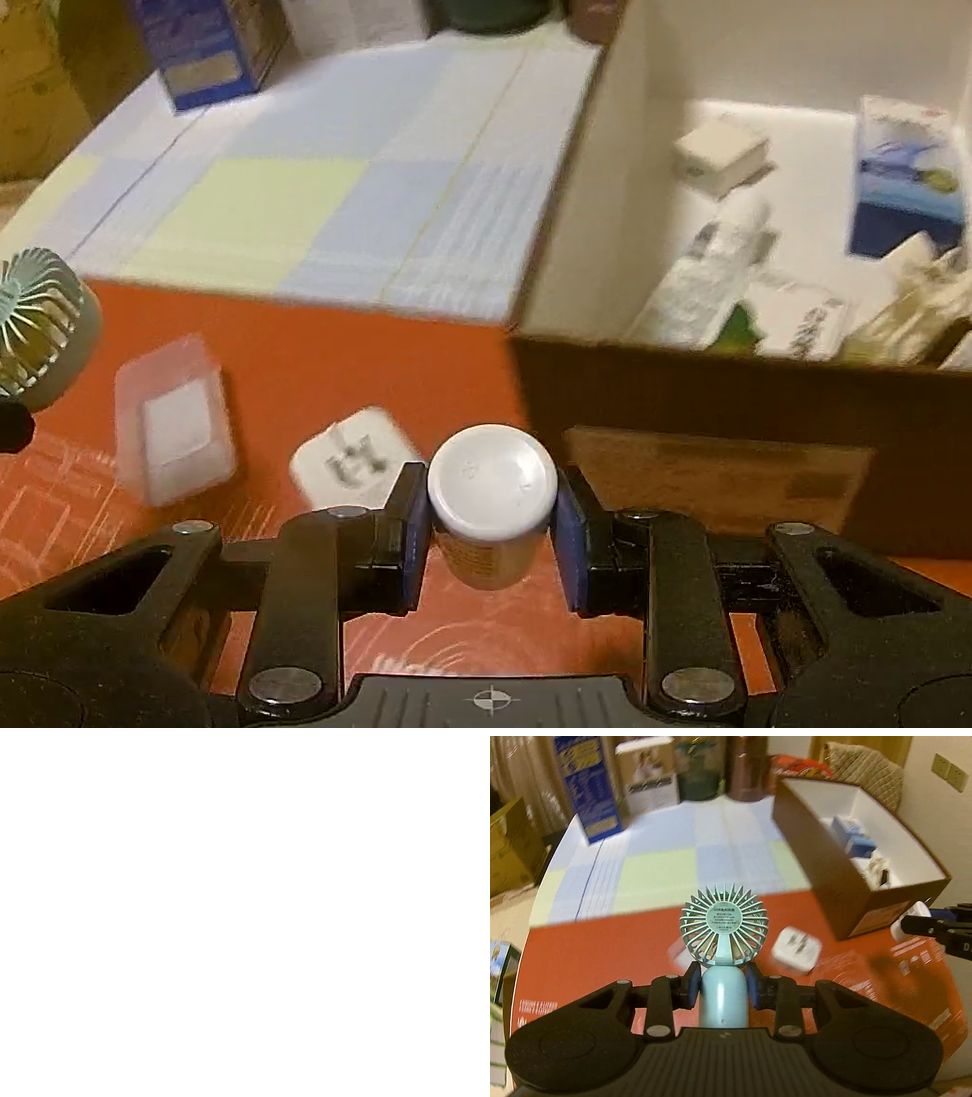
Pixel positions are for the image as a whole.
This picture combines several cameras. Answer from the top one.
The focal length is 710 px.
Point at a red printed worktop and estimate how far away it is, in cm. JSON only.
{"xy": [323, 341], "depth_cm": 38.7}
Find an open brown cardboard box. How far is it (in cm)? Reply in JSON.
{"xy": [849, 416], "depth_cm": 18.8}
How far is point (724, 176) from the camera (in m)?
0.398
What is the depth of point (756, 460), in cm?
21.5
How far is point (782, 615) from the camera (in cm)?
7.6
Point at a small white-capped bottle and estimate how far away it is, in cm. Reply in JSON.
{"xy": [492, 482], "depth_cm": 12.4}
